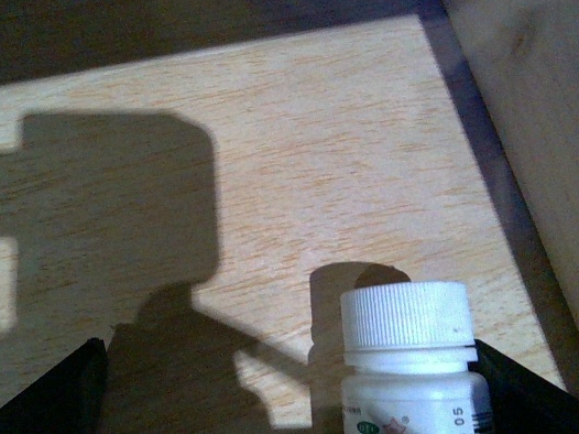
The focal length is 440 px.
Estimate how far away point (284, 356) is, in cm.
10.9
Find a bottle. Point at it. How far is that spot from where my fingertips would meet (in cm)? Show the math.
Where the fingertips would meet: at (280, 357), depth ≈ 10.0 cm
Bottle: at (417, 419), depth ≈ 7.9 cm
Forward = object depth - fingertip depth = 7.9 - 10.0 = -2.1 cm
Right of the fingertips ≈ 2.3 cm
Down from the fingertips ≈ 0.7 cm
Straight-line distance = sqrt(forward^2 + right^2 + down^2) = sqrt((-2.1)^2 + 2.3^2 + 0.7^2) = 3.2 cm
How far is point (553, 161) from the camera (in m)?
0.112
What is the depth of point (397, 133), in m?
0.128
